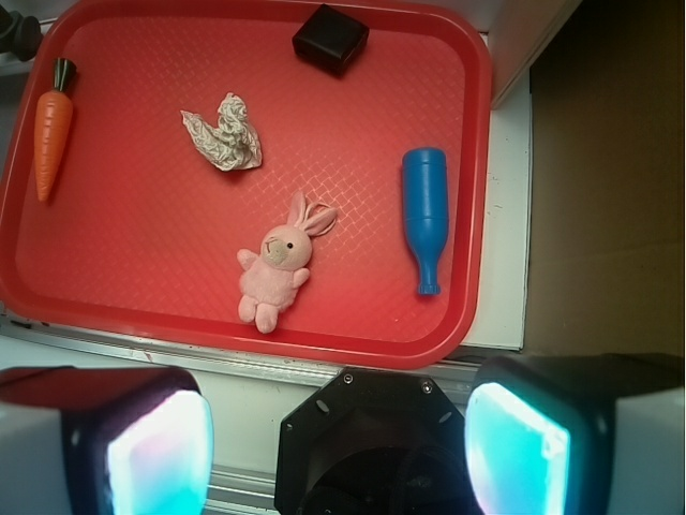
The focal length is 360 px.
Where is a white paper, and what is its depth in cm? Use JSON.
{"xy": [225, 132], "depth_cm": 26.1}
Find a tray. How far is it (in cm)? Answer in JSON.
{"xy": [129, 302], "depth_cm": 29.1}
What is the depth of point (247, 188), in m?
0.296
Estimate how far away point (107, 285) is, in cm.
29.3
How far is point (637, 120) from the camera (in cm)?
17.8
